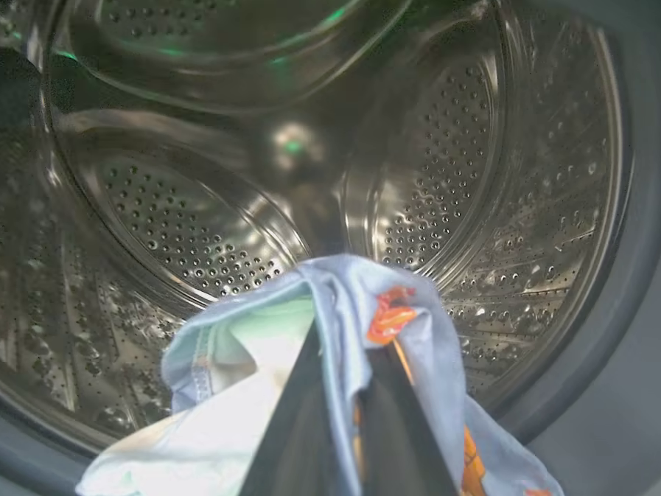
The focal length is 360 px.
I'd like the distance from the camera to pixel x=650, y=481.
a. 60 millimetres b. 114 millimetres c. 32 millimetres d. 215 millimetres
b. 114 millimetres
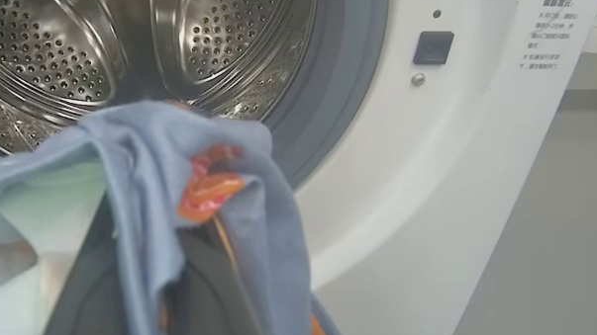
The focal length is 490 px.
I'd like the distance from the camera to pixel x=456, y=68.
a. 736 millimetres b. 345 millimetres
b. 345 millimetres
